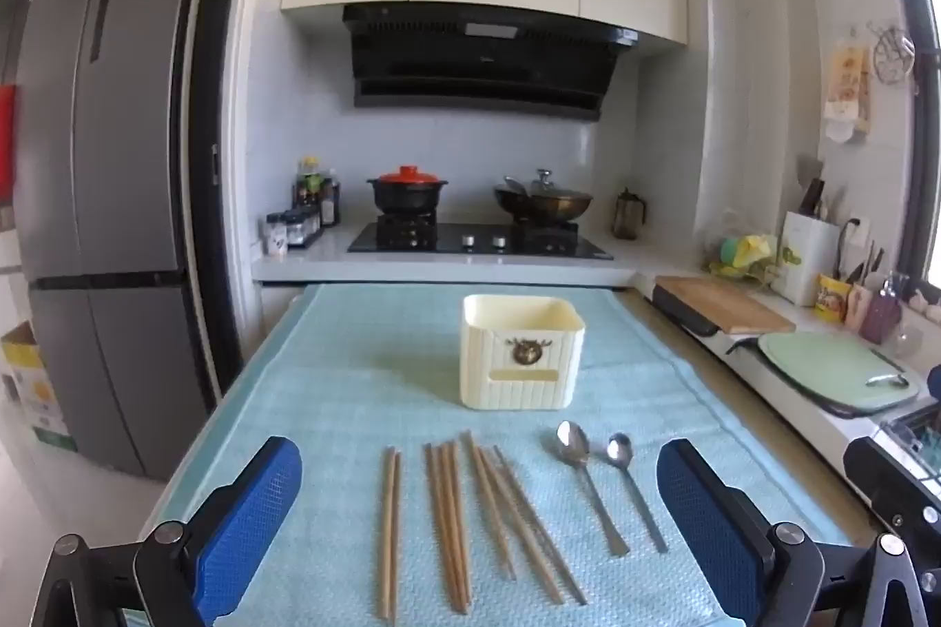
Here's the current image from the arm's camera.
Compare the depth of the cream utensil holder @ <520, 344> and the fridge; which is closer to the camera? Use a full sentence.
Answer: Of the cream utensil holder @ <520, 344> and the fridge, the camera is closer to the cream utensil holder.
how far is it the red-lidded pot @ <409, 192> to the fridge @ <122, 341>
Use a full sentence.
Answer: The red-lidded pot @ <409, 192> and the fridge @ <122, 341> sit about 1.008 metres from each other.
How about the red-lidded pot, does it exceed 0.27 metres across? True or false?
Answer: False.
Would a 0.3 metres slot accommodate the cream utensil holder @ <520, 344> widthwise? True or false?
Answer: True.
